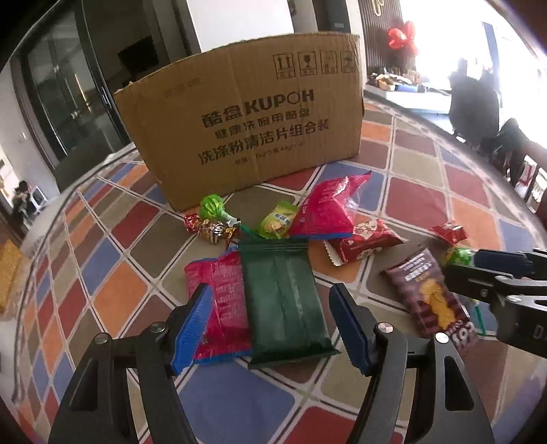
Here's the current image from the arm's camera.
* **depth excess of the surface at (334, 88) over the red-and-white wrapper seen at (364, 242):** 0.02 metres.
* **the foil candy seen at (208, 230) or the magenta bag seen at (328, 208) in front:** The magenta bag.
* **shallower of the cardboard box seen at (246, 123) and the pink packet seen at (222, 300):** The pink packet.
* **farther item, the dark green packet seen at (283, 297) vs the green-wrapped lollipop seen at (213, 206):** The green-wrapped lollipop.
* **the foil candy seen at (208, 230)–the red-and-white wrapper seen at (364, 242) distance:** 0.12 metres.
* **camera proximity the surface at (285, 310) vs the small yellow-green pouch seen at (277, 223):** The surface at (285, 310).
* **deeper of the surface at (119, 248) and the surface at (114, 191):** The surface at (114, 191).
